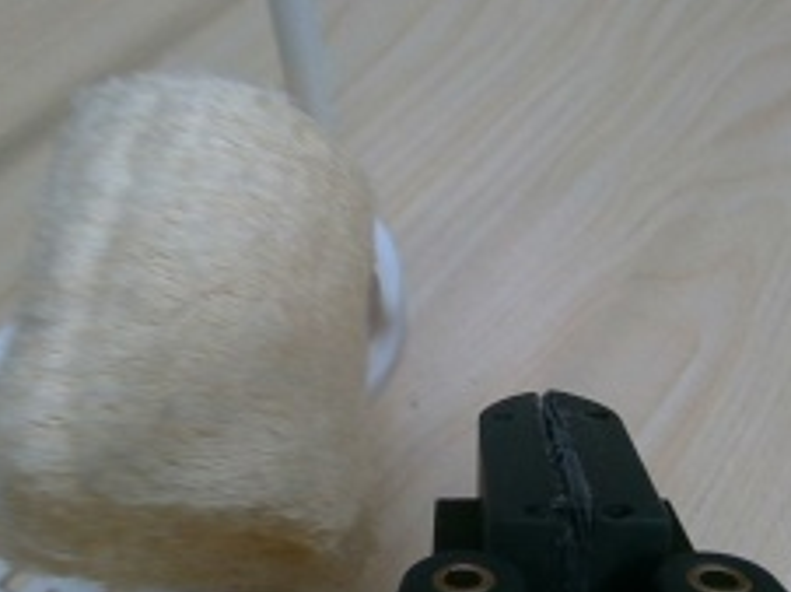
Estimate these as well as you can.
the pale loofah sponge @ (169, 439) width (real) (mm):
51
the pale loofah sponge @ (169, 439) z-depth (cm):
10
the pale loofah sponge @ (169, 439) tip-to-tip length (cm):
8
